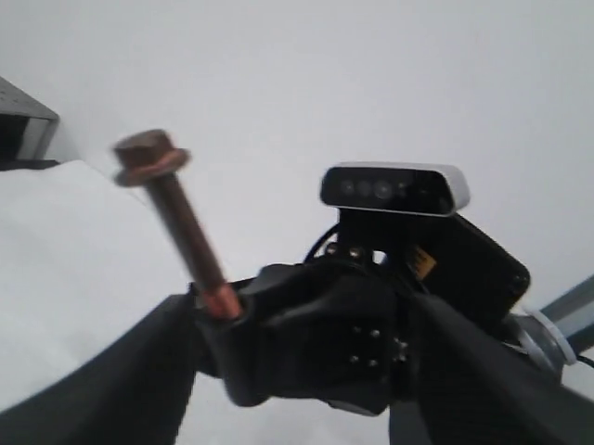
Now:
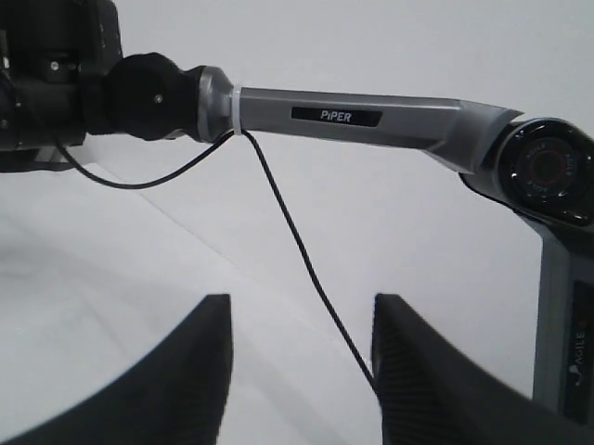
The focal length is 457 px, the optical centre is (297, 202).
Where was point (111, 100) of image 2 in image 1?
moved
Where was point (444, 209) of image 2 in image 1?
hidden
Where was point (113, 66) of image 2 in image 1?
moved
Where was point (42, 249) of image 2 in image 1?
[19, 255]
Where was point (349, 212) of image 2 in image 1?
hidden
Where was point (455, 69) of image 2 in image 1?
[454, 54]
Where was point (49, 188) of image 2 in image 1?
[30, 189]
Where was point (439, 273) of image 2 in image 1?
hidden
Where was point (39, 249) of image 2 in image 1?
[16, 255]
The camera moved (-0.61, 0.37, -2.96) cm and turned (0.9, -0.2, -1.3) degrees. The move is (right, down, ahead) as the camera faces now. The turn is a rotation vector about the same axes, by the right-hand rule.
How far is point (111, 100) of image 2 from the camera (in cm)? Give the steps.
Same point in image 1: it moved, so can't triangulate
Depth by eye ≈ 29.5 cm
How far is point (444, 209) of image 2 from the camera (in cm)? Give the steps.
Same point in image 1: hidden, so can't triangulate
Depth by eye ≈ 67.1 cm
